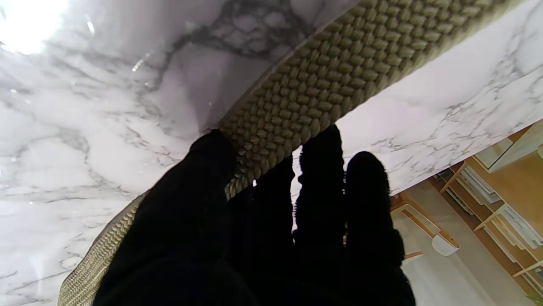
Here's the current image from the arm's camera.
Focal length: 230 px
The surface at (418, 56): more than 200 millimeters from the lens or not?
Nope.
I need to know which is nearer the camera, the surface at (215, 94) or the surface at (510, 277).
The surface at (215, 94).
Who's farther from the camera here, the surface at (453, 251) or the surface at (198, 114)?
The surface at (453, 251).
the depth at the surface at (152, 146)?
About 111 millimeters.
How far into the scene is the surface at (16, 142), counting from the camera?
About 83 millimeters.
